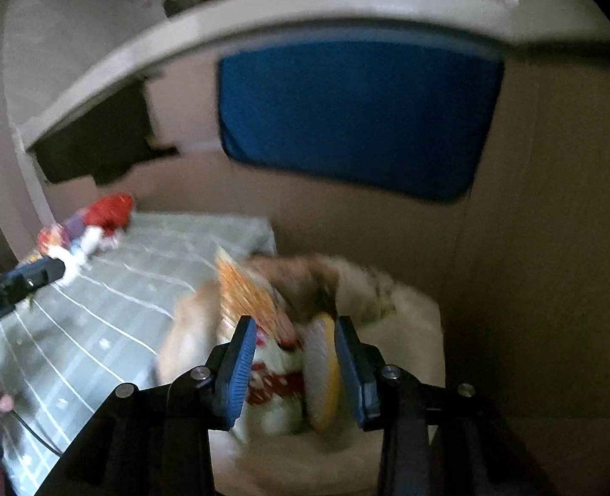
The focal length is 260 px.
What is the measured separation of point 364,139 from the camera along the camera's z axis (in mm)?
308

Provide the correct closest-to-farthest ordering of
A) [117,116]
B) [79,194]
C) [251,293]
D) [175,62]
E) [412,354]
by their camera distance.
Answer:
1. [412,354]
2. [251,293]
3. [175,62]
4. [117,116]
5. [79,194]

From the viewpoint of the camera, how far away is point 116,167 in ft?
1.426

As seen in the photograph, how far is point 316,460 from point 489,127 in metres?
0.387

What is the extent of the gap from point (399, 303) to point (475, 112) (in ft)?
0.830

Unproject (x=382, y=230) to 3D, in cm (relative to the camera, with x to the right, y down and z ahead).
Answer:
(11.9, -2.7, 38.7)

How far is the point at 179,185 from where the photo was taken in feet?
1.428

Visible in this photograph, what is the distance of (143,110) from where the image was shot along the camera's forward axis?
344mm

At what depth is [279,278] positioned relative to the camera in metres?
0.276

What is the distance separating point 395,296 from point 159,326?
25.0 cm

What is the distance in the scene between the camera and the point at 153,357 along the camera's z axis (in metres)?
0.219

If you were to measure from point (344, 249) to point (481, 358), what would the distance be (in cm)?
29.2

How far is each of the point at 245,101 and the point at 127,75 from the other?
0.826 ft

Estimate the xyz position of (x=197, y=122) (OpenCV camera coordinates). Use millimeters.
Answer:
(-167, -199, 353)

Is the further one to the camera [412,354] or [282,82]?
[282,82]

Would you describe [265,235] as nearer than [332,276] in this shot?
No

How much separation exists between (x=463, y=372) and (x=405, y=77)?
0.465 meters

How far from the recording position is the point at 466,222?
335mm

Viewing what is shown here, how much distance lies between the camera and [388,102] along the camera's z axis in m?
0.270

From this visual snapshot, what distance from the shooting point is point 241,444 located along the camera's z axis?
133mm

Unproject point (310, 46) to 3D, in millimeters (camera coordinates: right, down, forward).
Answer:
(9, -248, 252)

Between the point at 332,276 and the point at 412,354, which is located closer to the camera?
the point at 412,354

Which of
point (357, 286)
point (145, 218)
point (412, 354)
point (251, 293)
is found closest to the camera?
point (412, 354)
